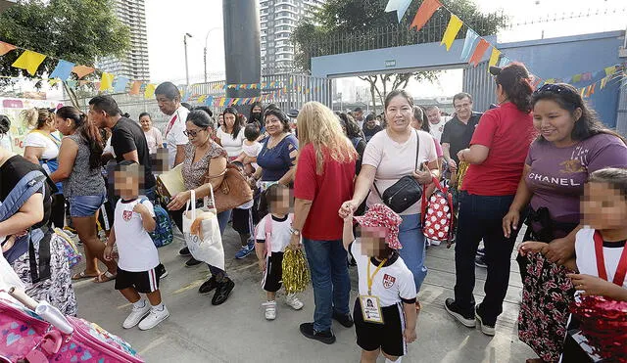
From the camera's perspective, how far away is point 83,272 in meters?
3.79

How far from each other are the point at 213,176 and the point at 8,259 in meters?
1.45

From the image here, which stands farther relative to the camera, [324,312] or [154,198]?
[154,198]

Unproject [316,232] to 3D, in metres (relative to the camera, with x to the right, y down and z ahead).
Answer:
(0.02, 0.35, 2.44)

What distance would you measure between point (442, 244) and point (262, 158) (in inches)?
106

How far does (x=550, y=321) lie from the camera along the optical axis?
2010 millimetres

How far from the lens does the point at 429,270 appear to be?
3809 millimetres

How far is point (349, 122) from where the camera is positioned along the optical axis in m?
4.03

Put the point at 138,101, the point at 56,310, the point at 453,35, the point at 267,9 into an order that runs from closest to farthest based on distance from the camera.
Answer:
the point at 56,310
the point at 453,35
the point at 138,101
the point at 267,9

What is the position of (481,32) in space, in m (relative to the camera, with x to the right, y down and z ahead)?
(7.91, -7.01, 16.78)

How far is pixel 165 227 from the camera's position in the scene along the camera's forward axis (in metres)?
3.09

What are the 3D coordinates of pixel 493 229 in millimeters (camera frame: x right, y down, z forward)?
(1259, 336, 2496)

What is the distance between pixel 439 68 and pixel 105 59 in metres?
15.8

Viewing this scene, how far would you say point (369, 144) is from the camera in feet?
8.11

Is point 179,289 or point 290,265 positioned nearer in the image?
point 290,265

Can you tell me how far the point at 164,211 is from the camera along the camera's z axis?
3059 mm

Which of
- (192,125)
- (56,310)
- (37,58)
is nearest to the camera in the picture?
(56,310)

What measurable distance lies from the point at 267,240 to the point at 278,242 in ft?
0.30

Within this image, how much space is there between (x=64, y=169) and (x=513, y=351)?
3.95 meters

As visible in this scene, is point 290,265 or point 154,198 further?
point 154,198

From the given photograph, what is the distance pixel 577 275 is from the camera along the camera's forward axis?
1.57m

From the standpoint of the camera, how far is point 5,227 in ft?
6.27

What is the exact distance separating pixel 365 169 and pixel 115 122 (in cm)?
243
